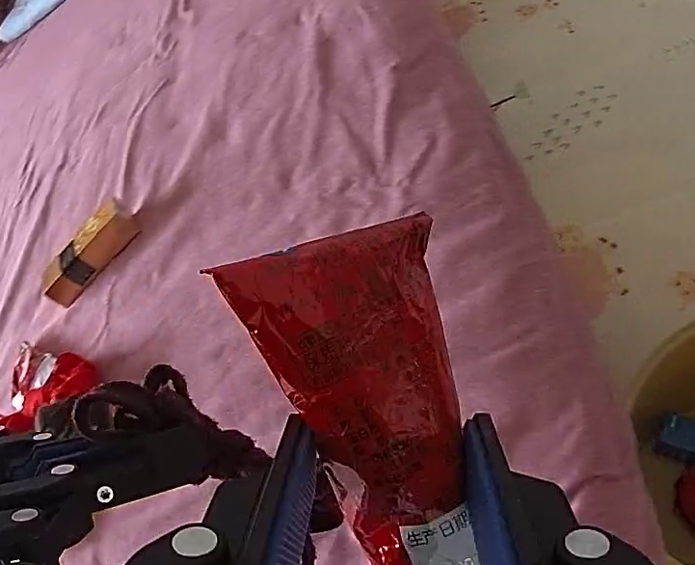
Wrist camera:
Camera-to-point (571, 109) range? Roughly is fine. About 1044 millimetres.
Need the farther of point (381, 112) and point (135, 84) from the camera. Point (135, 84).
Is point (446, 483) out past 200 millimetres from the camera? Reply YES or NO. NO.
